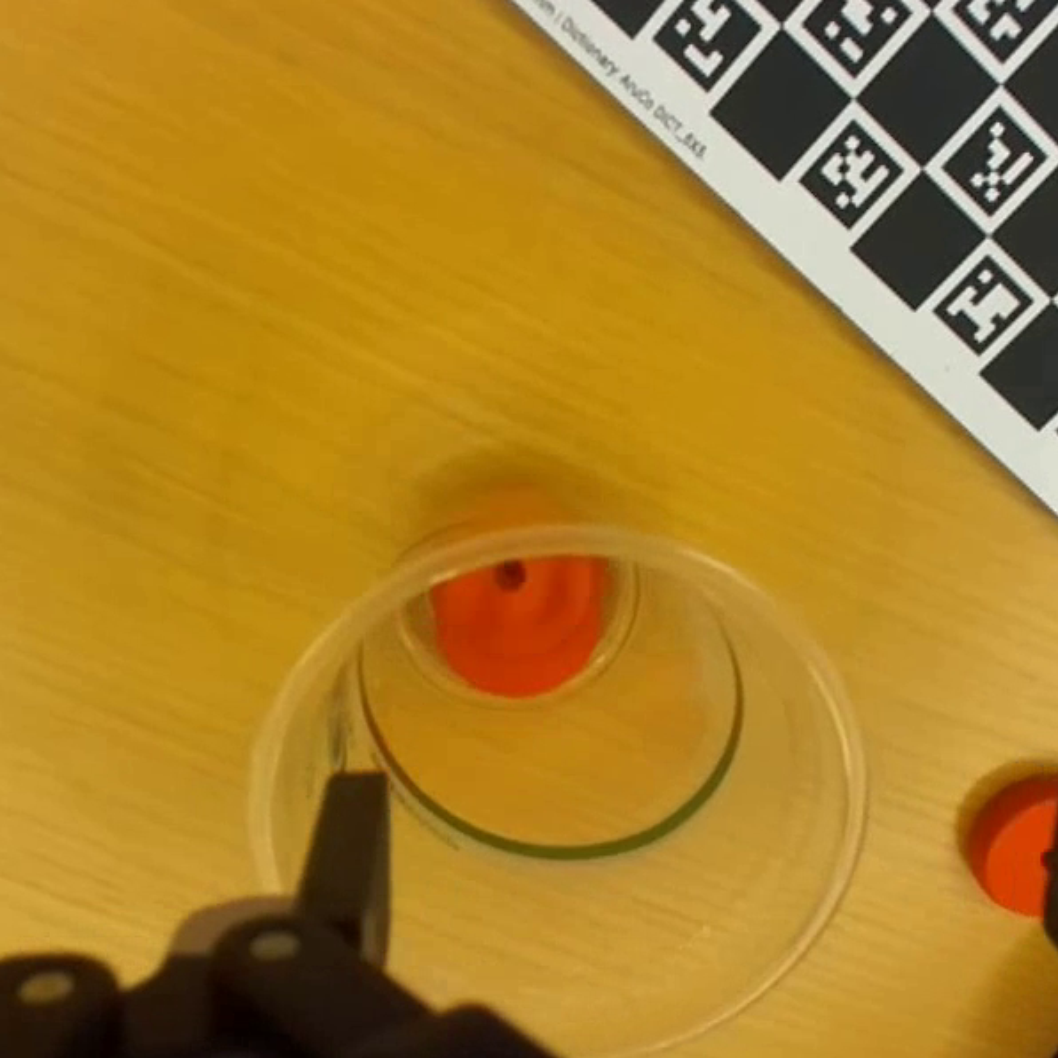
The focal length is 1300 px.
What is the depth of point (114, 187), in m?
0.26
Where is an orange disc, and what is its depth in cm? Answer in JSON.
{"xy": [519, 609], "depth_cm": 26.8}
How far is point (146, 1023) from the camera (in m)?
0.11
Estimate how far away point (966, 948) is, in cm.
34.3
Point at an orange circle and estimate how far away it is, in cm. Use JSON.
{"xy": [1016, 828], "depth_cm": 31.8}
